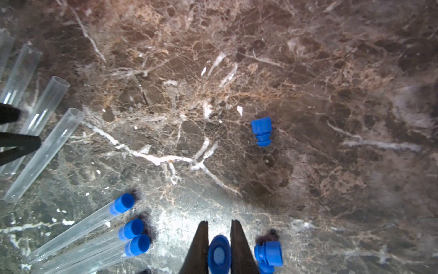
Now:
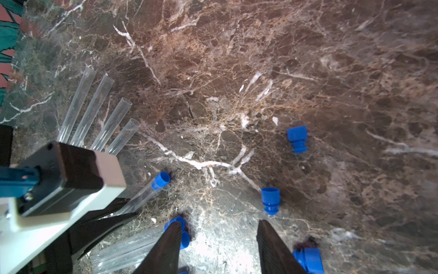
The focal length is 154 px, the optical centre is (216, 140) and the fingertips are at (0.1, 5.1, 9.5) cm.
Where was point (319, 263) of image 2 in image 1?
[278, 255]
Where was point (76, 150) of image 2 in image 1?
out of view
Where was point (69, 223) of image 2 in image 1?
out of view
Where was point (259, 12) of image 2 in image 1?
out of view
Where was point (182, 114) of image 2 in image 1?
[135, 101]
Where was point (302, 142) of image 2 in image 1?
[266, 135]
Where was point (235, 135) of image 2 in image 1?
[197, 126]
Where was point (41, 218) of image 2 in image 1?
out of view
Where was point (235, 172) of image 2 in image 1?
[198, 167]
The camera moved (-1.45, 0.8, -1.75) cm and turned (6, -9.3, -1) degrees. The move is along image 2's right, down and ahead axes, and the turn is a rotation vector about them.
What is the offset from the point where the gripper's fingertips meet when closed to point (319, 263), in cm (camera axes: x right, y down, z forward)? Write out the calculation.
Same point in image 1: (278, 255)
Lens distortion: small
Without the rotation = (278, 255) rotated by (-6, 9.3, 1) degrees = (315, 296)
Disparity in y = 296 - 263 = 33 px
Pixels from centre = 296 - 140 = 156 px
Depth = (focal length * move down - pixels from centre * move ahead) / disparity = (154 * 0.8 - 156 * (-1.75)) / 33 = (123.2 - (-273)) / 33 = 396.2 / 33 = 12.0 cm
Right of the camera: about 8.1 cm
Down from the camera: about 9.0 cm
Offset = (right, down, depth) - fingertips = (8.1, 9.0, 12.0) - (0.1, 5.1, 9.5) = (8.0, 3.9, 2.5) cm
Between the fingers? no
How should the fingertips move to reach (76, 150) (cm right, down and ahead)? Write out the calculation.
Same point in image 1: out of view, so can't triangulate
Depth by eye: about 9.6 cm
Right of the camera = (x - centre x) * depth / focal length = (76 - 216) * 9.6 / 154 = -8.7 cm
Down from the camera = (y - centre y) * depth / focal length = (150 - 140) * 9.6 / 154 = 0.6 cm
Offset = (right, down, depth) - fingertips = (-8.7, 0.6, 9.6) - (0.1, 5.1, 9.5) = (-8.8, -4.5, 0.1) cm
Between the fingers? no
